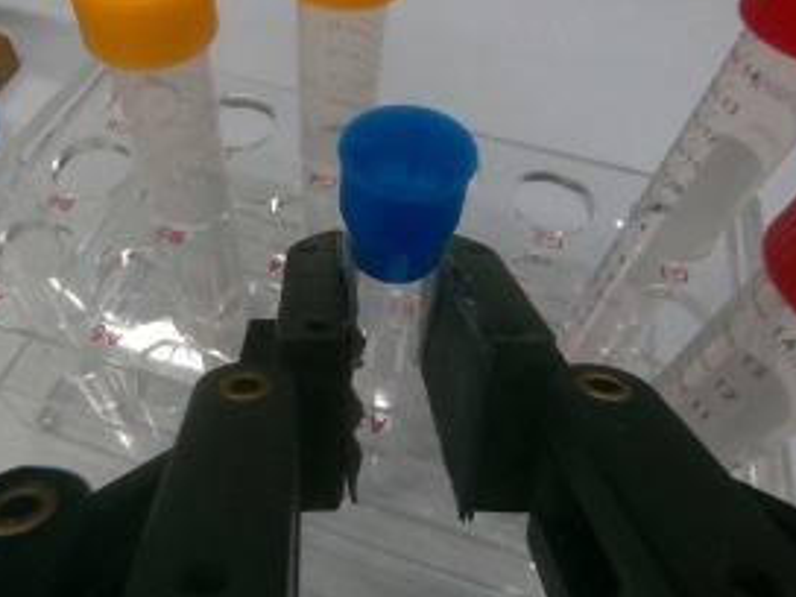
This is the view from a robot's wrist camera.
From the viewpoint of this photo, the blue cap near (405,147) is 6 centimeters away.
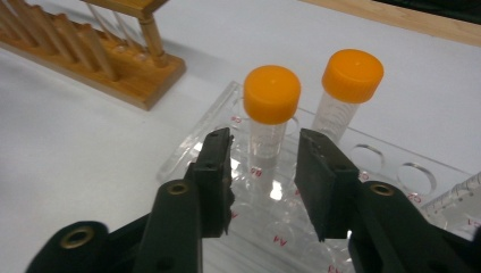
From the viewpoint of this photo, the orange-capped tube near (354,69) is 9 centimeters away.
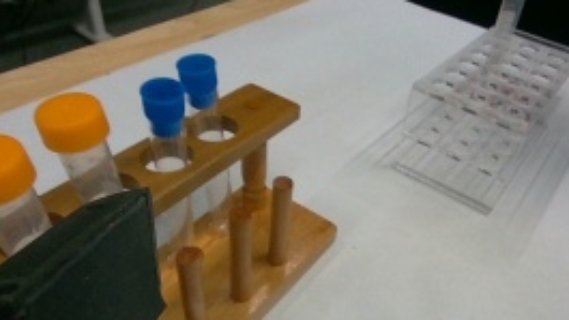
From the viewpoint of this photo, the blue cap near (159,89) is 18 centimeters away.
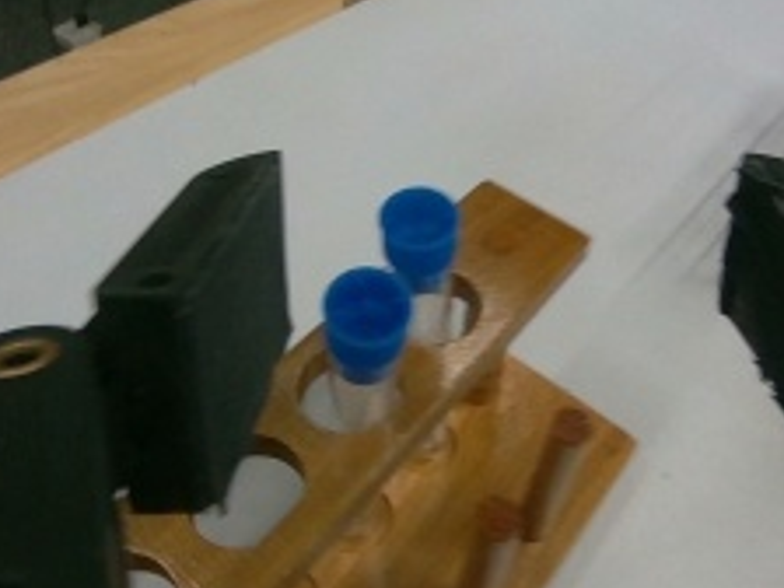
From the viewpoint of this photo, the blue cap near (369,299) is 14 centimeters away.
